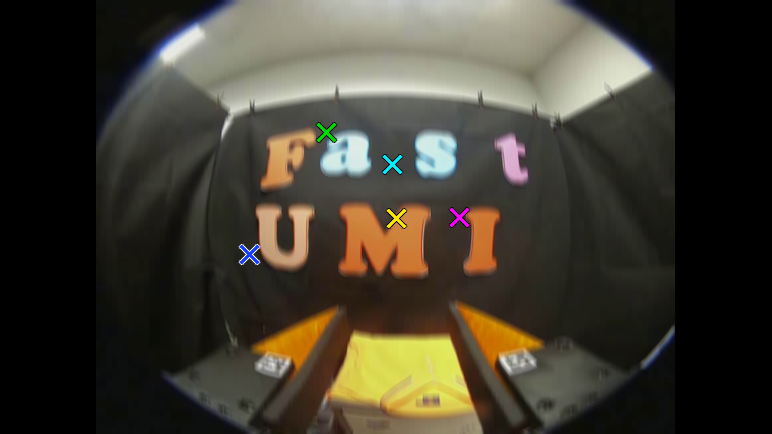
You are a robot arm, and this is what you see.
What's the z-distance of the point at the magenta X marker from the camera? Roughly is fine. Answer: 97 centimeters
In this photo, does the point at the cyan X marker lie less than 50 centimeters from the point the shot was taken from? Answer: No
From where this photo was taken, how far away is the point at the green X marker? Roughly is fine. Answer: 111 centimeters
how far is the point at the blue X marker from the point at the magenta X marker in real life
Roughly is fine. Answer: 110 centimeters
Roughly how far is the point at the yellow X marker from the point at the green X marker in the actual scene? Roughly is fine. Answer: 69 centimeters
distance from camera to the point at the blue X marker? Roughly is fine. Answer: 99 centimeters
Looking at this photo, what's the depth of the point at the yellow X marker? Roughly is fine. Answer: 96 centimeters
